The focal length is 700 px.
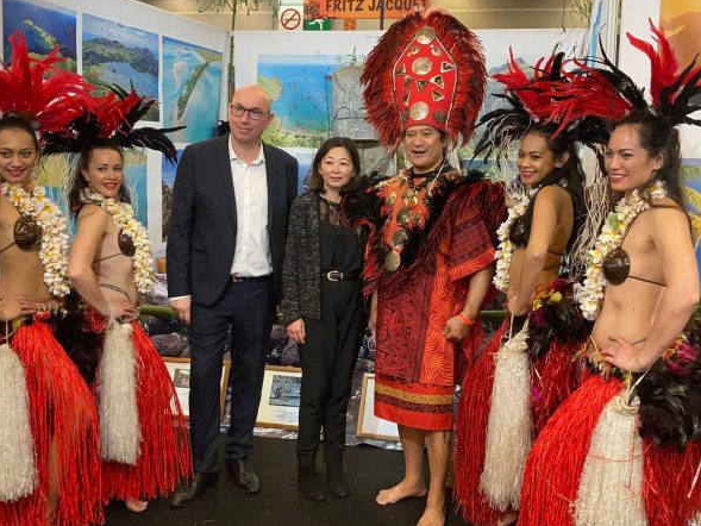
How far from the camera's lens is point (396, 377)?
2.91 metres

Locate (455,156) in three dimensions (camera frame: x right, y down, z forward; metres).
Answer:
(0.61, -0.62, 4.07)

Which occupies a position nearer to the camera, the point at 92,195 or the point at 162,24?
the point at 92,195

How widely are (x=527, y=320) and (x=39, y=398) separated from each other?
6.00 feet

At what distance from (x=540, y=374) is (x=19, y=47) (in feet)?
7.50

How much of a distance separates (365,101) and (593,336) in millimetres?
1374

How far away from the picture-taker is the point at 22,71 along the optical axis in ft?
8.63

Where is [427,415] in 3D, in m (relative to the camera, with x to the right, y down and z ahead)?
(0.31, 0.61, 2.84)

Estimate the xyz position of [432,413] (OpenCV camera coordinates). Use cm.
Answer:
(33, 60, 284)

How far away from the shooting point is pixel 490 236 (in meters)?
2.81

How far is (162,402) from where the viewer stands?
2.99 m

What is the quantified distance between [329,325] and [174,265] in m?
0.71

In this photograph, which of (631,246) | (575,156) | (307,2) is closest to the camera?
(631,246)

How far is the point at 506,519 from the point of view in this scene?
2.78 m

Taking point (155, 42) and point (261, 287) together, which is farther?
point (155, 42)

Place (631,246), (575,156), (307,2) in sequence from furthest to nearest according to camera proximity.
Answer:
(307,2), (575,156), (631,246)

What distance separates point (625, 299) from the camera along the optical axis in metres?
2.17

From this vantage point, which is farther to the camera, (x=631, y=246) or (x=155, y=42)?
(x=155, y=42)

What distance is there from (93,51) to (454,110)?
228 cm

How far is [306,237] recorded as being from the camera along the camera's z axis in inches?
115

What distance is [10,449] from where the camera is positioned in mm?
2499

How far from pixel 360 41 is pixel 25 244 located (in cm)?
253

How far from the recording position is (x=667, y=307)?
1975 millimetres
